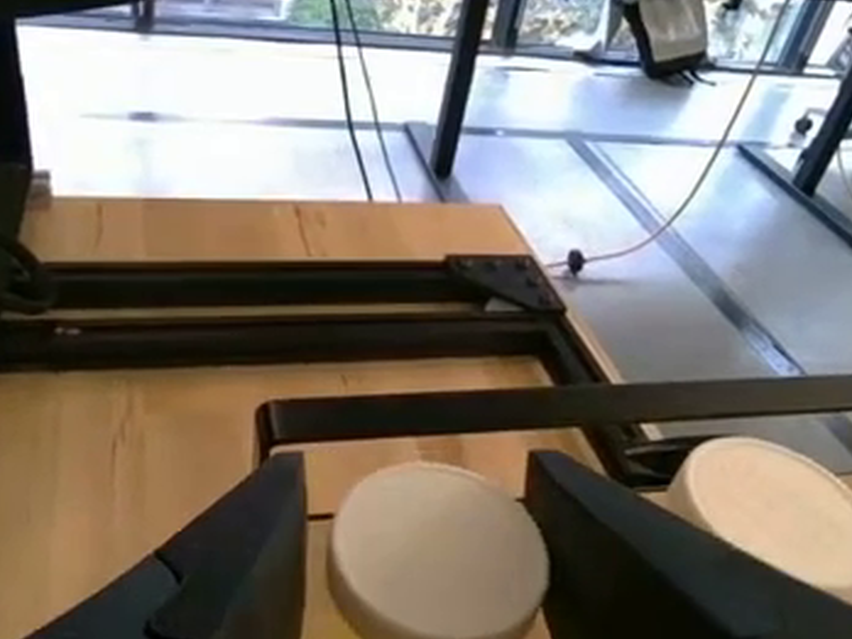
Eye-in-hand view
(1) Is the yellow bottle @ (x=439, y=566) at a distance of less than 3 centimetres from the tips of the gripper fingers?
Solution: yes
